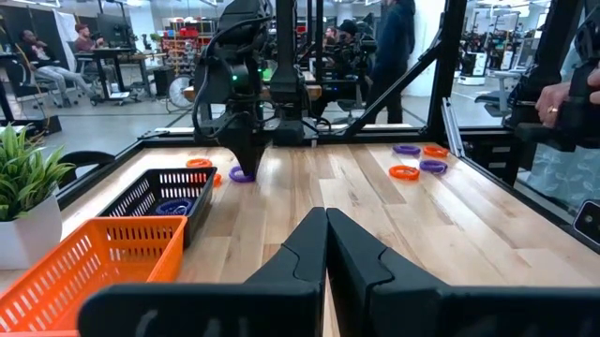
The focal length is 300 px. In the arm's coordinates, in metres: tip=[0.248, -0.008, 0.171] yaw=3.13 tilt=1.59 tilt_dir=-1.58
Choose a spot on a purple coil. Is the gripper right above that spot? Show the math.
Purple coil: at (173, 206)
Spot straight below the gripper: below the image
Offset right in the image: about -0.212 m
Offset up in the image: about 0.322 m
Image right, in the arm's axes = (cos(yaw), sin(yaw)) = (cos(3.13), sin(3.13)) = (-1.000, 0.012)
Image up, in the arm's axes = (-sin(yaw), cos(yaw)) = (-0.012, -1.000)
Move = offset right * image right + offset up * image up = -0.212 * (-1.000, 0.012) + 0.322 * (-0.012, -1.000) = (0.208, -0.325) m
New position = tip + move = (0.248, -0.008) + (0.208, -0.325) = (0.456, -0.333) m
Length of the move = sqrt(0.208^2 + (-0.325)^2) = 0.386 m
Lined up (within 0.02 m)? 0.386 >= 0.02, so no
